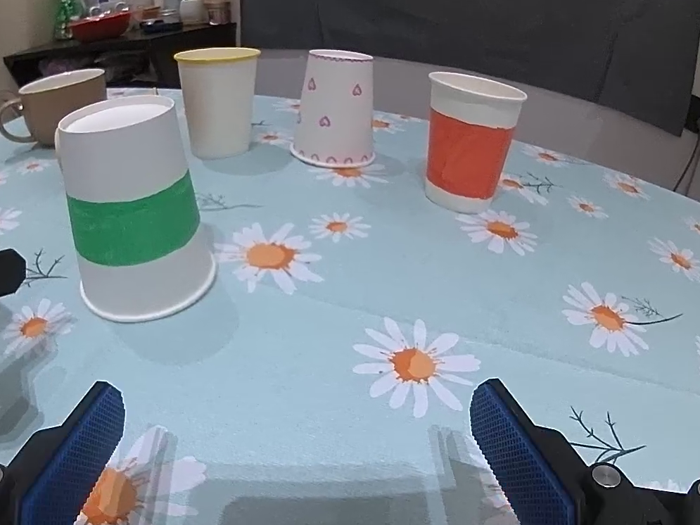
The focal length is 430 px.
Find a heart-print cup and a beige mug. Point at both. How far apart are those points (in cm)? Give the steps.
Heart-print cup: at (333, 134), depth ≈ 33.7 cm
Beige mug: at (48, 99), depth ≈ 35.9 cm
Difference in the image plane ≈ 28.2 cm
Depth difference = 35.9 - 33.7 = 2.2 cm
Straight-line distance = √(difference in the image plane² + depth difference²) = √(28.2² + 2.2²) = 28.3 cm
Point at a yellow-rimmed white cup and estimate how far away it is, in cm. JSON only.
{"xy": [216, 77], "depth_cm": 31.4}
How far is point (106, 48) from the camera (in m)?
0.892
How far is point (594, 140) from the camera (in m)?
0.807
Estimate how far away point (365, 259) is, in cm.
24.2
